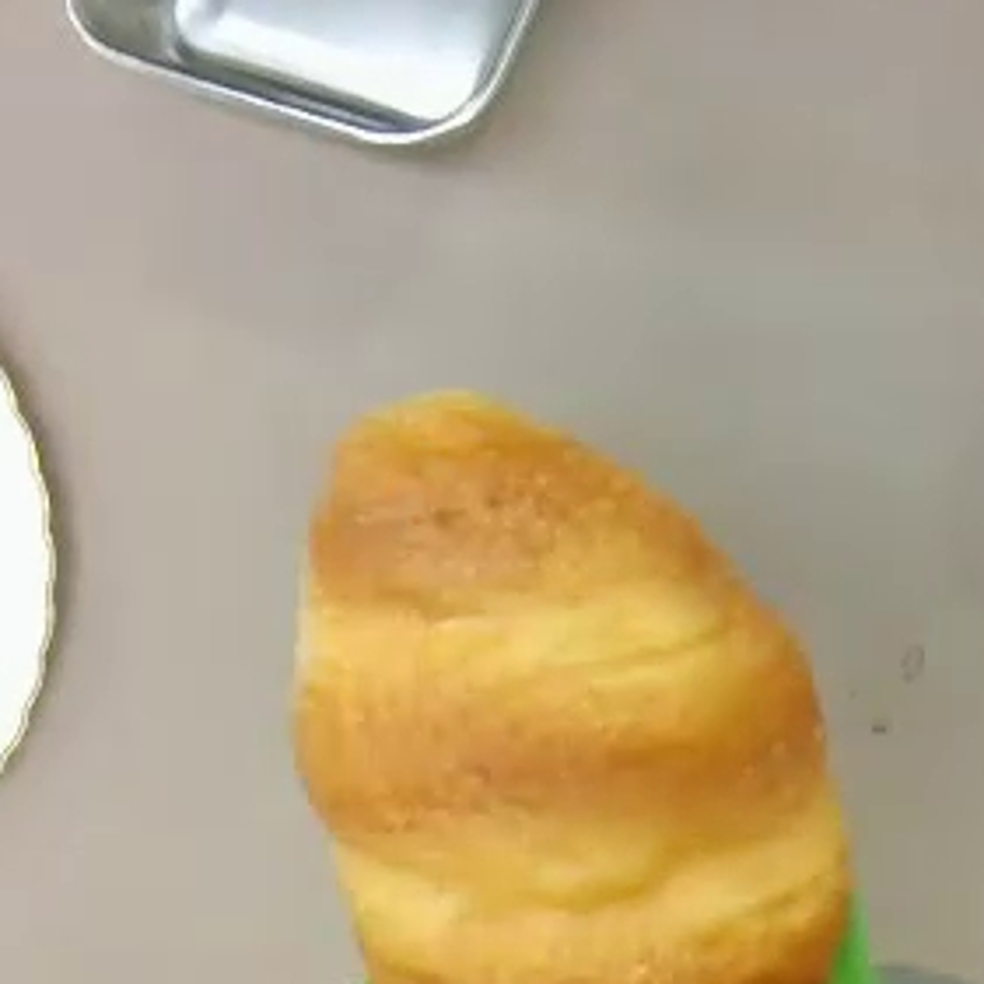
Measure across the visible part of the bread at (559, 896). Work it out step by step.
Physical span ≈ 4.3 cm
Opposite edges: (358, 939), (845, 836)
Span in pixels = √((845 − 358)² + (939 − 836)²) = 498 px
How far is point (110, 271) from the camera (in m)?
0.360
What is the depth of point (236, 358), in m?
0.366
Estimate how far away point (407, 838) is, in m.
0.100
